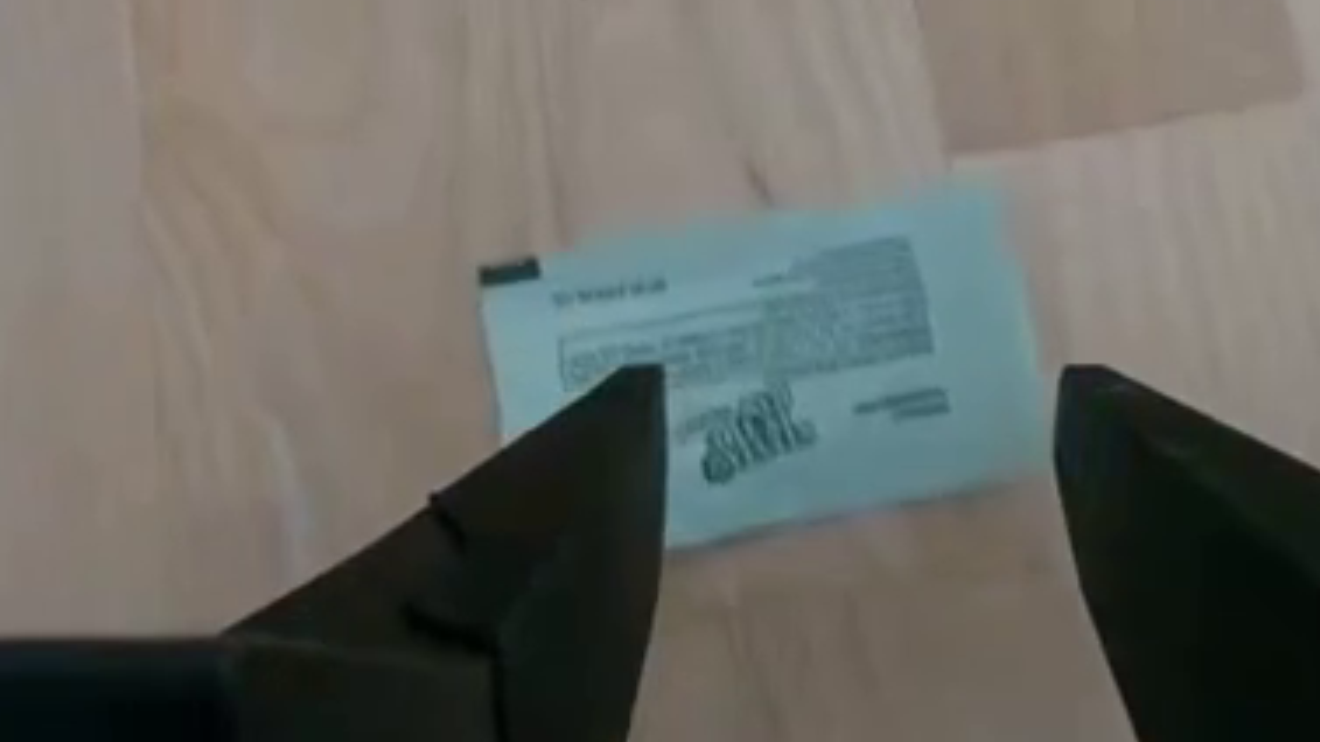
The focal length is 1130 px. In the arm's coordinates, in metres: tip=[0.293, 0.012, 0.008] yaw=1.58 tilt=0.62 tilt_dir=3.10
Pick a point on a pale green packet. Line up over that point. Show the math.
Pale green packet: at (831, 320)
Where the gripper would land: (836, 422)
Gap right in the image ~ -0.001 m
Gap up in the image ~ 0.011 m
Image right, in the arm's axes = (cos(yaw), sin(yaw)) = (cos(1.58), sin(1.58)) = (-0.009, 1.000)
Image up, in the arm's axes = (-sin(yaw), cos(yaw)) = (-1.000, -0.009)
Move = gap right * image right + gap up * image up = -0.001 * (-0.009, 1.000) + 0.011 * (-1.000, -0.009) = (-0.011, -0.001) m
Target = tip + move = (0.293, 0.012) + (-0.011, -0.001) = (0.282, 0.011) m
Length of the move = sqrt((-0.011)**2 + (-0.001)**2) = 0.011 m
Lined up to begin with (within 0.02 m)? 0.011 < 0.02, so yes
